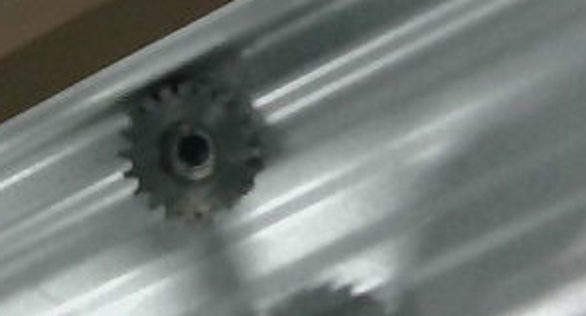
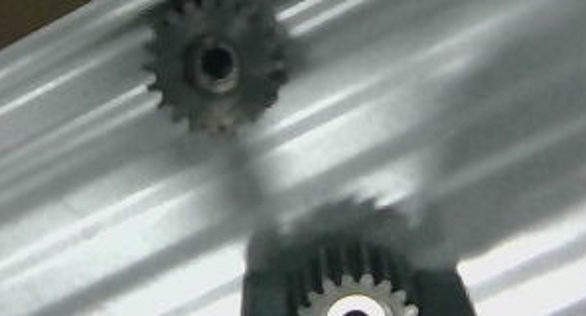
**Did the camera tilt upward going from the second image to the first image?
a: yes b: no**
a

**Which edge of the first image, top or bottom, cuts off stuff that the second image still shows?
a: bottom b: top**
a

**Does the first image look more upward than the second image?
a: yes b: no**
a

